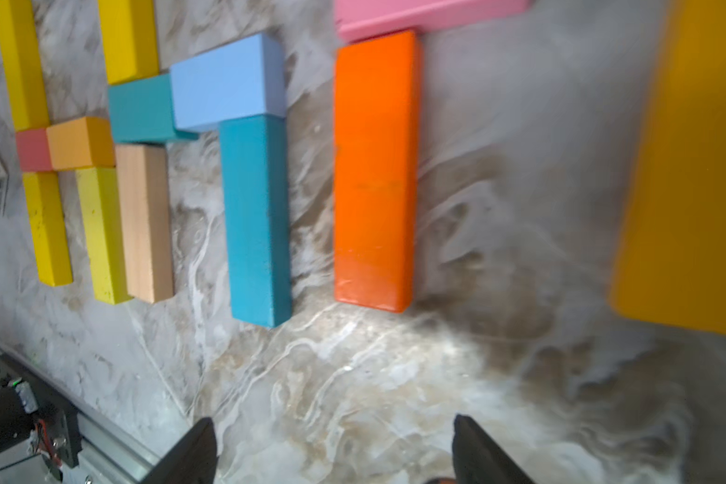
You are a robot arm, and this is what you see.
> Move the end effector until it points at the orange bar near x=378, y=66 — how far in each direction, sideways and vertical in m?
0.013 m right and 0.094 m up, roughly.
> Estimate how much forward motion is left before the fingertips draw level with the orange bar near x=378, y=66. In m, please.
Still 0.059 m.
